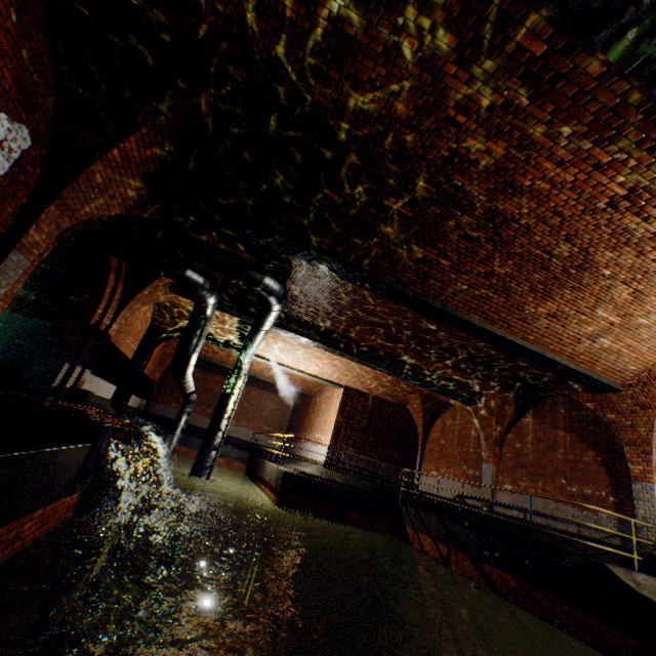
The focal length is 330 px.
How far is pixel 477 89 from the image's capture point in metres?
3.55

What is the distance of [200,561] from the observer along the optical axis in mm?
15258

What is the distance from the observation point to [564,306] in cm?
668

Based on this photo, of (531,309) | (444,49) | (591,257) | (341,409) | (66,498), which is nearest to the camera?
(444,49)

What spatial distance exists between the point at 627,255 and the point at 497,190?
2.47 meters

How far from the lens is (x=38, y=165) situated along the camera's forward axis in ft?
16.2

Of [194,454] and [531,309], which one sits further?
[194,454]

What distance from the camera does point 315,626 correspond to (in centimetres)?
1114

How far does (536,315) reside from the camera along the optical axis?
23.1 ft

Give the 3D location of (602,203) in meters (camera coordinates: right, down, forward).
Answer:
(3.70, -1.68, 4.43)

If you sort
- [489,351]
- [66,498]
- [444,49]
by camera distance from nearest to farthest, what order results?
[444,49] → [66,498] → [489,351]

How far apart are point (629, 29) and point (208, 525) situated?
23762mm

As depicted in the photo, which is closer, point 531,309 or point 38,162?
point 38,162

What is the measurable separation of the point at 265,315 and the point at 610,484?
1065 centimetres

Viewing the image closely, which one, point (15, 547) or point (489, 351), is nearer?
point (15, 547)

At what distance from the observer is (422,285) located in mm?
6918

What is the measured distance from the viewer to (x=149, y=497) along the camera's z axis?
1622 cm

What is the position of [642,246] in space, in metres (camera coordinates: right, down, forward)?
(4.71, -1.22, 4.91)

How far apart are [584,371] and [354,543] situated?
993cm

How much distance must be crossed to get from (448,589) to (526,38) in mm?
12646

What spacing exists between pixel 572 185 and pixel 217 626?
46.5 feet

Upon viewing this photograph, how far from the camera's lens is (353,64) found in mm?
3727

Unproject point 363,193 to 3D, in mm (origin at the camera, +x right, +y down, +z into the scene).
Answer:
(583, -2222, 5406)
